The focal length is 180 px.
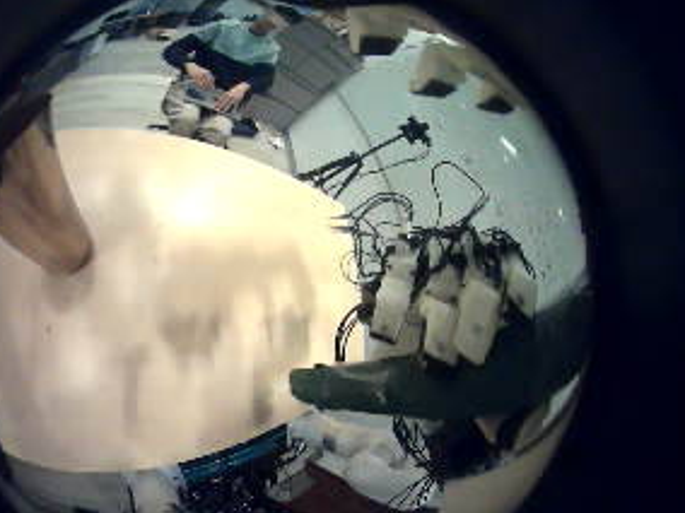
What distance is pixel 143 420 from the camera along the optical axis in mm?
81

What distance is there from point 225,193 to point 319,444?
710mm

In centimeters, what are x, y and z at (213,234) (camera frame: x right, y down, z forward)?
(-26.4, -6.0, 32.0)

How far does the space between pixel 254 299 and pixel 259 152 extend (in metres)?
1.69

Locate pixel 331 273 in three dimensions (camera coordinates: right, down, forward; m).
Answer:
(-0.037, 0.060, 0.667)

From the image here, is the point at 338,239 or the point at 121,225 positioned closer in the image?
the point at 121,225

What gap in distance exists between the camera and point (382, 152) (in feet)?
4.36

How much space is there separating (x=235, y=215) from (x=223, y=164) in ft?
0.54

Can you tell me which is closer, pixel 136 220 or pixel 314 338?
pixel 136 220

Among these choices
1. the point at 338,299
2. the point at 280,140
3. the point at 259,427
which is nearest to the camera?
the point at 259,427

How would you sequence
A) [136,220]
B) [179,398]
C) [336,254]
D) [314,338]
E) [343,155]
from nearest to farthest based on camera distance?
[179,398]
[136,220]
[314,338]
[336,254]
[343,155]

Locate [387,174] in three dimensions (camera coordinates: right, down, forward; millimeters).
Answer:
(335, -561, 1285)

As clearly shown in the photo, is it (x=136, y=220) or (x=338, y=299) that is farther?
(x=338, y=299)

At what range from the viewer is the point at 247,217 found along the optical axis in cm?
41.6

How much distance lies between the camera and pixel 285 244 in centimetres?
50.6

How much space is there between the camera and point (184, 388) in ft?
0.55

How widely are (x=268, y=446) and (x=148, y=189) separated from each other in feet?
2.40

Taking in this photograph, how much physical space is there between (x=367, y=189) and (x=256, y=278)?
3.863 ft

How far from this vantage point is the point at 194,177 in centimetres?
31.6

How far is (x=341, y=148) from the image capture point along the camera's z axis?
1544mm

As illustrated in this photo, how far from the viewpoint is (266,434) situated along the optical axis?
309 mm

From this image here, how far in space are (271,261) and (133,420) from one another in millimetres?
465

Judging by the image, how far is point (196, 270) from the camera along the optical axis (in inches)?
10.44
